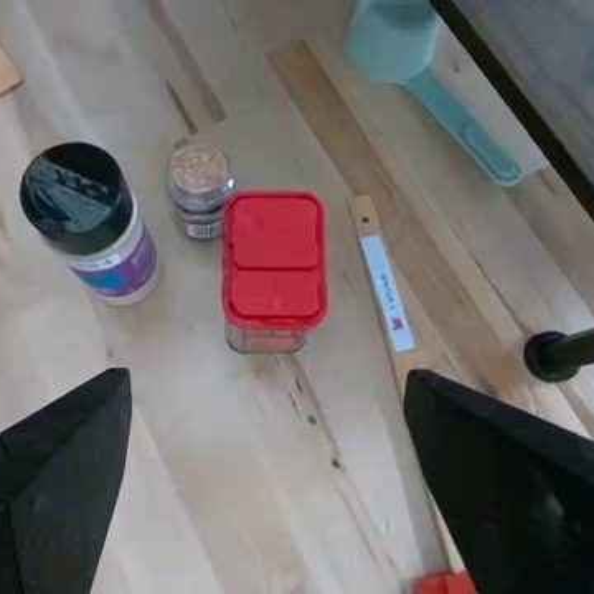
(1) Which way does the teal scoop located at (408, 48) slide in the picture if it's pulled away from the red jar located at (273, 271), left or right?
a. left
b. right
Solution: b.
(2) From the camera's view, to catch the teal scoop located at (408, 48) before it topples sideways into the tiny pale jar located at (198, 174), put the support on its left or right side?
a. left
b. right
Solution: a.
(3) Turning the camera which way, right or left, would fail to move the tiny pale jar located at (198, 174) toward the centre of the frame?
a. right
b. left
Solution: a.
